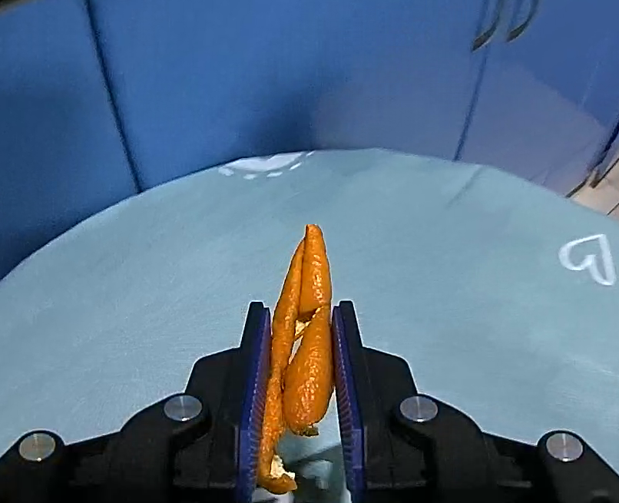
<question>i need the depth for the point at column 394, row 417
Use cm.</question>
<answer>About 7.6 cm from the camera.</answer>
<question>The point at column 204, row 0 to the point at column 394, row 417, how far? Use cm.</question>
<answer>25.0 cm or so.</answer>
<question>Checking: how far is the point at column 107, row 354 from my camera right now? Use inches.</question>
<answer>Its depth is about 9.2 in.</answer>
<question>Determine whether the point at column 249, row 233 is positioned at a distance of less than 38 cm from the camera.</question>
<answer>Yes</answer>
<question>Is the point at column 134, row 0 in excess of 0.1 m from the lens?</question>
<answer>Yes</answer>
